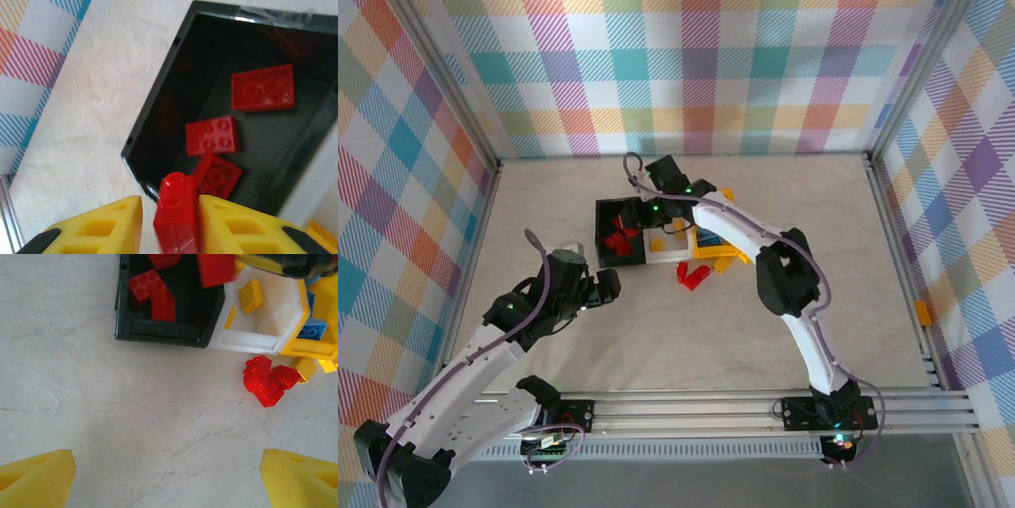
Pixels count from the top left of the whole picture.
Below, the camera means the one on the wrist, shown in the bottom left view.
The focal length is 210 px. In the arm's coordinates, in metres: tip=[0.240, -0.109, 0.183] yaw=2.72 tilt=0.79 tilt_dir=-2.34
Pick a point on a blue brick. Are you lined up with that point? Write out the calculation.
Blue brick: at (312, 330)
Going straight down, the gripper lands at: (120, 448)
Offset right in the picture ~ 0.286 m
Offset up in the picture ~ 0.176 m
Picture right, in the arm's axes = (cos(yaw), sin(yaw)) = (cos(2.72), sin(2.72)) = (-0.912, 0.409)
Picture up, in the arm's axes = (-sin(yaw), cos(yaw)) = (-0.409, -0.912)
Move = offset right * picture right + offset up * picture up = 0.286 * (-0.912, 0.409) + 0.176 * (-0.409, -0.912) = (-0.333, -0.044) m
Goal = tip + move = (0.240, -0.109) + (-0.333, -0.044) = (-0.093, -0.153) m
Distance to move = sqrt((-0.333)**2 + (-0.044)**2) = 0.336 m
Lined up (within 0.02 m)? 0.336 >= 0.02, so no
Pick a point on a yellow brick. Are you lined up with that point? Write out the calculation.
Yellow brick: at (251, 295)
Going straight down, the gripper lands at: (120, 448)
Offset right in the picture ~ 0.189 m
Offset up in the picture ~ 0.231 m
Picture right, in the arm's axes = (cos(yaw), sin(yaw)) = (cos(2.72), sin(2.72)) = (-0.912, 0.409)
Picture up, in the arm's axes = (-sin(yaw), cos(yaw)) = (-0.409, -0.912)
Move = offset right * picture right + offset up * picture up = 0.189 * (-0.912, 0.409) + 0.231 * (-0.409, -0.912) = (-0.267, -0.133) m
Goal = tip + move = (0.240, -0.109) + (-0.267, -0.133) = (-0.027, -0.242) m
Distance to move = sqrt((-0.267)**2 + (-0.133)**2) = 0.298 m
Lined up (within 0.02 m)? 0.298 >= 0.02, so no
